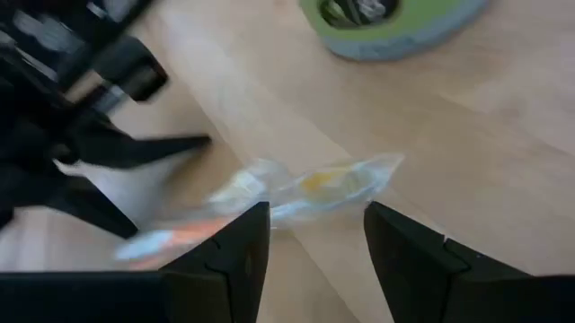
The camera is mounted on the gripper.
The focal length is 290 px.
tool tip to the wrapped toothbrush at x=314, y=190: 3.7 cm
